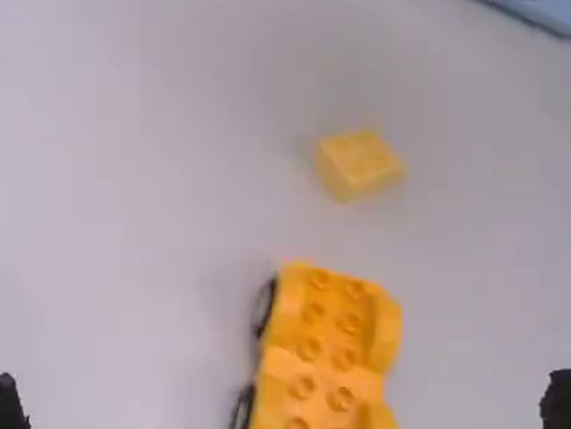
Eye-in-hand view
**How far is the pale yellow block at (359,166) from where the picture was taken?**
about 284 mm

**For my lab report, what is the width of the pale yellow block at (359,166)?**
about 42 mm

